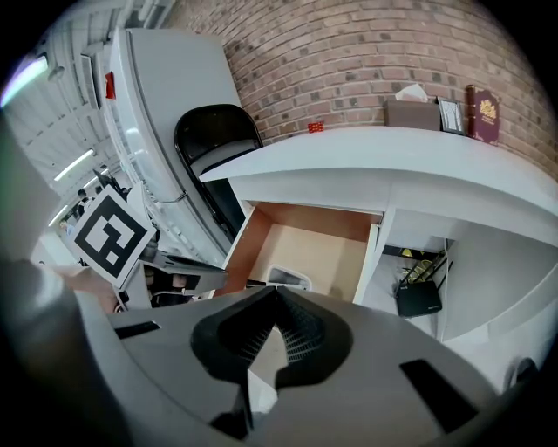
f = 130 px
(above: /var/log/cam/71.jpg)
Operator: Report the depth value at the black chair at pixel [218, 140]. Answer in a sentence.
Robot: From where the picture was taken, the black chair at pixel [218, 140] is about 47.5 centimetres away.
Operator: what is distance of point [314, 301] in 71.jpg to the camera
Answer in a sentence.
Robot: The camera is separated from point [314, 301] in 71.jpg by 7.7 centimetres.
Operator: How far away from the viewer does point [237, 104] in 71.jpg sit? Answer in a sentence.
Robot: Looking through the camera, point [237, 104] in 71.jpg is about 56.9 centimetres away.
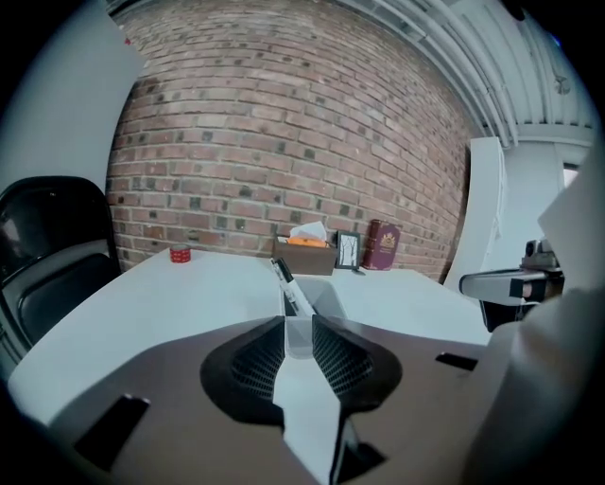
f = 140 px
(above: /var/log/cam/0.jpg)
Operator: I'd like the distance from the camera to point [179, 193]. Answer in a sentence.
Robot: From where the picture was taken, point [179, 193] is about 39.3 centimetres away.
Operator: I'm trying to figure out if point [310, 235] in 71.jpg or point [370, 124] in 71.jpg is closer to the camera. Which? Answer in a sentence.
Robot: Of point [310, 235] in 71.jpg and point [370, 124] in 71.jpg, the one in front from the camera's view is point [310, 235] in 71.jpg.
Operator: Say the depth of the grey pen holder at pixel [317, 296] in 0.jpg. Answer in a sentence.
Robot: The distance from the camera to the grey pen holder at pixel [317, 296] in 0.jpg comes out to 24.2 centimetres.
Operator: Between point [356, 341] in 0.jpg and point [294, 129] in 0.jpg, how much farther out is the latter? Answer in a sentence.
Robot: Measured from the camera, point [294, 129] in 0.jpg sits behind point [356, 341] in 0.jpg by 36.9 centimetres.
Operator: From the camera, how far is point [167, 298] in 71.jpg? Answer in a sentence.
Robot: The range from the camera to point [167, 298] in 71.jpg is 12.2 centimetres.
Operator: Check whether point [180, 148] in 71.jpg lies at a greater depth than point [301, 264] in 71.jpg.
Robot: yes
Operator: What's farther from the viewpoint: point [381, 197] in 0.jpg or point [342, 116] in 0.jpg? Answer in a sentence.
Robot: Of point [381, 197] in 0.jpg and point [342, 116] in 0.jpg, the one sitting further away is point [381, 197] in 0.jpg.
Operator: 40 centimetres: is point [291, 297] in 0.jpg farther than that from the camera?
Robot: no
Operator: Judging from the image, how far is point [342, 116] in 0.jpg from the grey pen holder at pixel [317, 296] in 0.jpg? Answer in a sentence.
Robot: The estimated distance from the grey pen holder at pixel [317, 296] in 0.jpg to point [342, 116] in 0.jpg is 65.0 centimetres.
